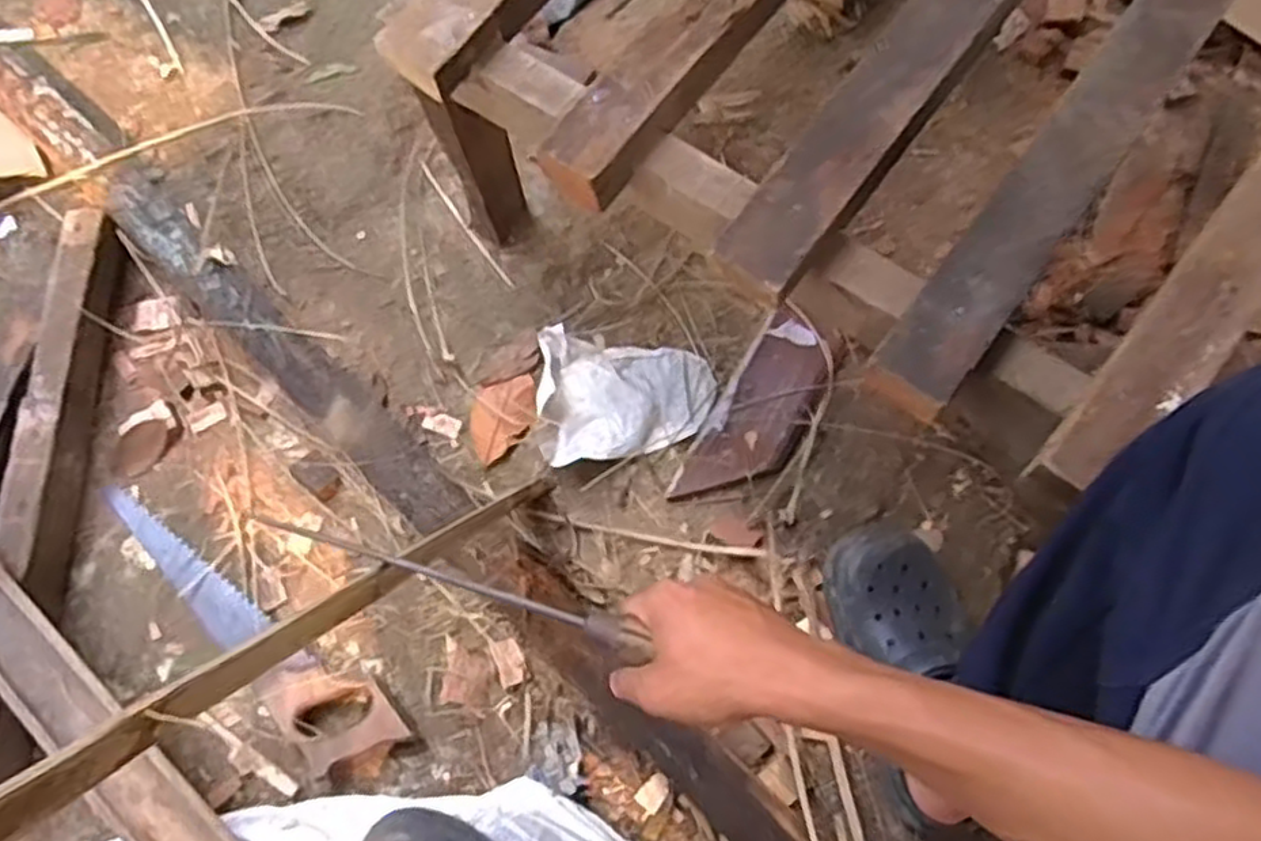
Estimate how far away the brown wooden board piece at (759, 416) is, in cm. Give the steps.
Edge pixels: (790, 310), (675, 501)
Actual size ≈ 22.8 cm
Size in the image = √((790 − 675)² + (501 − 310)²) = 223 px
Focal length ≈ 890 px
Depth = focal length × actual size ÷ size in the image = 890 × 22.8 ÷ 223 = 91.0 cm
